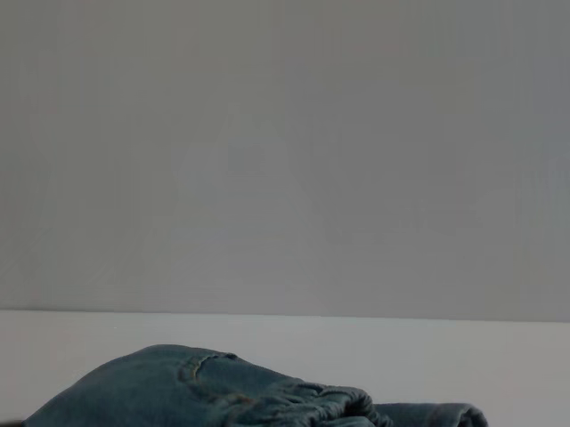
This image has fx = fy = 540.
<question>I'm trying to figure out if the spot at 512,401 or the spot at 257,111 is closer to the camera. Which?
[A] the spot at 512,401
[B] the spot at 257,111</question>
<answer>[A] the spot at 512,401</answer>
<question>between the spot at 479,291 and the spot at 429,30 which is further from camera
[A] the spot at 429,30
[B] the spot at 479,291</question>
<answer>[B] the spot at 479,291</answer>
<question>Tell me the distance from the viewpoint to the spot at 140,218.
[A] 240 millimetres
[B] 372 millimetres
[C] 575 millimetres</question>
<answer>[C] 575 millimetres</answer>
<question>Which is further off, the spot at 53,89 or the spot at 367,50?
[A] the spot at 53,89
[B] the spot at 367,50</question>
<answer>[A] the spot at 53,89</answer>
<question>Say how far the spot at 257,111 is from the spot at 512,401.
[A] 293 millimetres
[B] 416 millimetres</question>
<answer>[A] 293 millimetres</answer>
